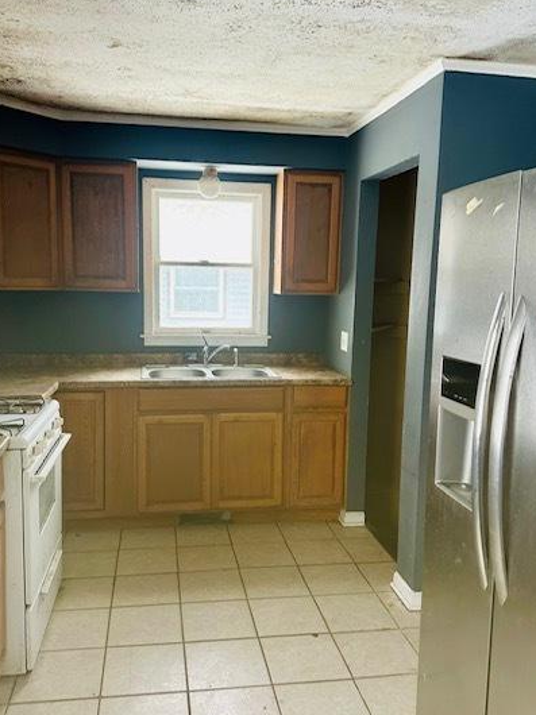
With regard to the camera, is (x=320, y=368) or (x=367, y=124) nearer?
(x=367, y=124)

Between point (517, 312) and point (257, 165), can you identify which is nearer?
point (517, 312)

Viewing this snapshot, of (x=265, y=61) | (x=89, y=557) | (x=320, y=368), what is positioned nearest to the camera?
(x=265, y=61)

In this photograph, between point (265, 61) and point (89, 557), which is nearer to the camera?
point (265, 61)

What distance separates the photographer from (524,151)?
261 cm

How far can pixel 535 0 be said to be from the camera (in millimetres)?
1962

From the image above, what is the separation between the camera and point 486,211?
1534 mm

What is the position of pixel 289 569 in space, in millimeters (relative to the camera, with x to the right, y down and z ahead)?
(112, 1113, 3133)

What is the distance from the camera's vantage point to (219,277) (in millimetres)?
4133

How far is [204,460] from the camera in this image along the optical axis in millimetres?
3563

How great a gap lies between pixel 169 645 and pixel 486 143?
2497 millimetres

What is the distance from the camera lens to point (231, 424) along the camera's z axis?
11.7ft

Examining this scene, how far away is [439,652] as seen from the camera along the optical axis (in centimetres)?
176

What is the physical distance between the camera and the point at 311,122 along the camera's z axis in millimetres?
3567

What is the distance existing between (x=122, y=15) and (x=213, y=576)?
252 cm

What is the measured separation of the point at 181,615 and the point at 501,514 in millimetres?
1777

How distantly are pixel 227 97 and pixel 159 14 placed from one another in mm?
1052

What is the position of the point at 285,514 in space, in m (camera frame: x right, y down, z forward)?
(0.11, 0.98, 3.74)

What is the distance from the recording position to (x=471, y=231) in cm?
161

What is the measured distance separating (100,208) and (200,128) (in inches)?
30.7

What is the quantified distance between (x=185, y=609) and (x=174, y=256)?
227 centimetres

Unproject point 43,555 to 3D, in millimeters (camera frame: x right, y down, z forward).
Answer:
(-922, 813, 2430)

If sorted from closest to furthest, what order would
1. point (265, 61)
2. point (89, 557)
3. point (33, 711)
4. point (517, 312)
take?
point (517, 312)
point (33, 711)
point (265, 61)
point (89, 557)
